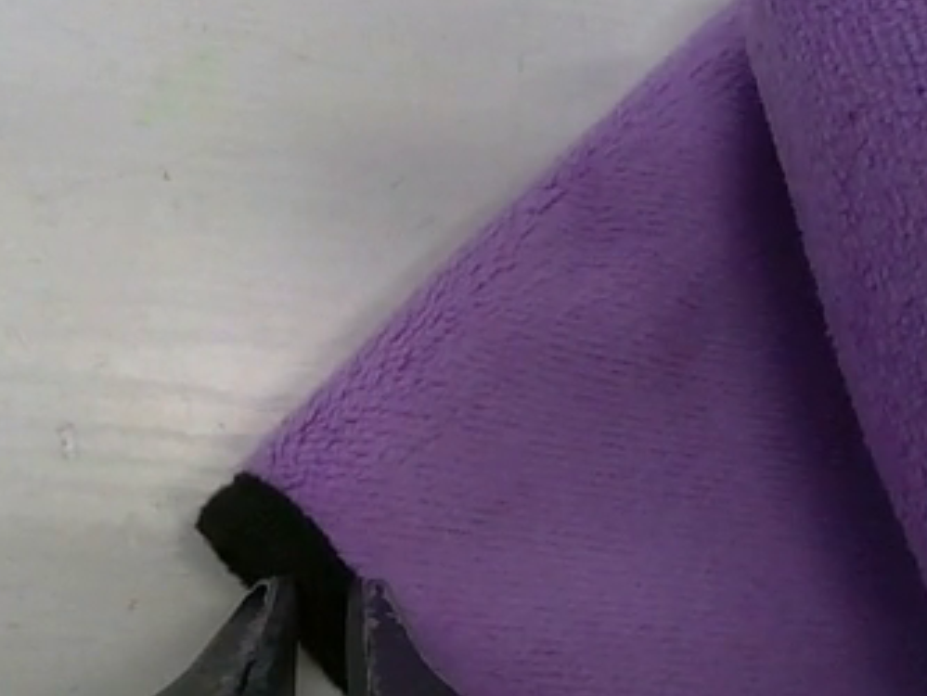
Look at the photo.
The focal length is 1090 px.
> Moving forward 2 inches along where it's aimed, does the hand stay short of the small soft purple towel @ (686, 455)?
nope
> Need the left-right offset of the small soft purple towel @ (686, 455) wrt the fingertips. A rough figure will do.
right: 2 inches
